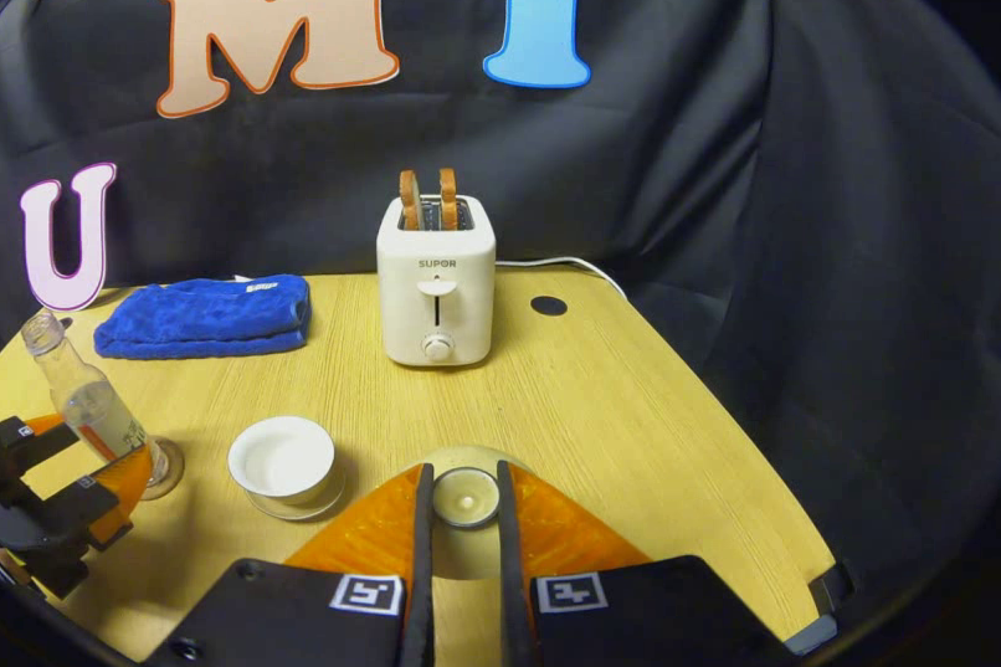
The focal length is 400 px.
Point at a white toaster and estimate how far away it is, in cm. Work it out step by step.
Location: (434, 263)
Opposite edges: (379, 280), (493, 280)
Apparent size = 493 - 379 = 114 px
Physical size ≈ 11.6 cm
Depth = focal length · physical size / apparent size = 400 · 11.6 / 114 = 40.7 cm
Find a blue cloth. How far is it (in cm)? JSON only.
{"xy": [191, 319], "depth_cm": 46.6}
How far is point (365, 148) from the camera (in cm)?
55.6
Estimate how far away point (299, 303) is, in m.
0.520
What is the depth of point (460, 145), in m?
0.570
